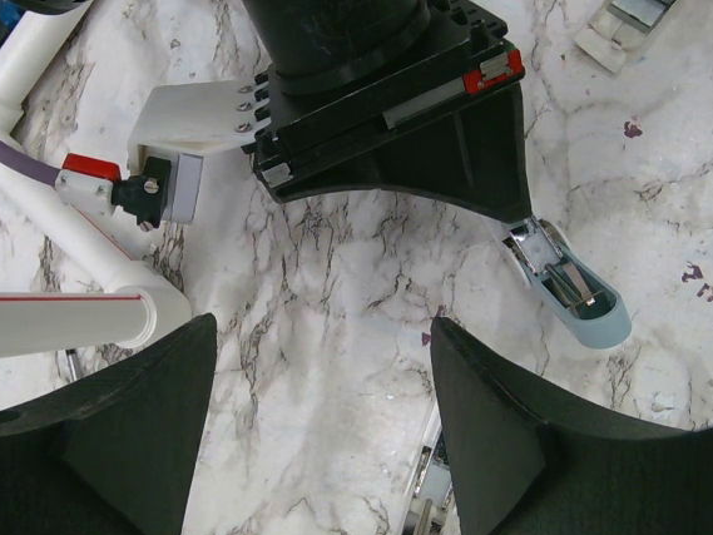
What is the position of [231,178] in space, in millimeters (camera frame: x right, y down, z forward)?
(-78, -55, 302)

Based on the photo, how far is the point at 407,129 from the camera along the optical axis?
17.0cm

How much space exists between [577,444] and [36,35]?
1.245ft

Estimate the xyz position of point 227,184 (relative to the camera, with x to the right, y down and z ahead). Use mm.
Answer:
(-80, -51, 302)

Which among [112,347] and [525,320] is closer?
[525,320]

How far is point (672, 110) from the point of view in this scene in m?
0.253

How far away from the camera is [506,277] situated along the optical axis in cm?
26.6

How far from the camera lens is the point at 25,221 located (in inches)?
13.05

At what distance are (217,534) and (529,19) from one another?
1.145 feet

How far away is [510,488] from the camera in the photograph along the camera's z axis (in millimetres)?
80

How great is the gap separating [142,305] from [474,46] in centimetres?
20.1

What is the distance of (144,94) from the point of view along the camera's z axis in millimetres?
316

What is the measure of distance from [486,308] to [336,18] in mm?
172

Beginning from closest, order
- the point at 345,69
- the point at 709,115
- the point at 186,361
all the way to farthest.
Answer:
the point at 186,361 < the point at 345,69 < the point at 709,115

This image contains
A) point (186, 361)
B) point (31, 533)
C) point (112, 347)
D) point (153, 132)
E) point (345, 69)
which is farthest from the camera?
point (112, 347)

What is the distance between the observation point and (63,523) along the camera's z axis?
2.65 inches

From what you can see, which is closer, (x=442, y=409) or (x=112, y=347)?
(x=442, y=409)

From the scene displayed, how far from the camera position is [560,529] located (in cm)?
6.5

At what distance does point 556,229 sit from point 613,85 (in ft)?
0.280

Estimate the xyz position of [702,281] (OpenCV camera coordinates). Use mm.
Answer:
(173, 7, 248)

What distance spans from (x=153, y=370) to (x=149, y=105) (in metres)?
0.147

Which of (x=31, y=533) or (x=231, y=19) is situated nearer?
(x=31, y=533)

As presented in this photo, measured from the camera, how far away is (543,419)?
0.075 meters
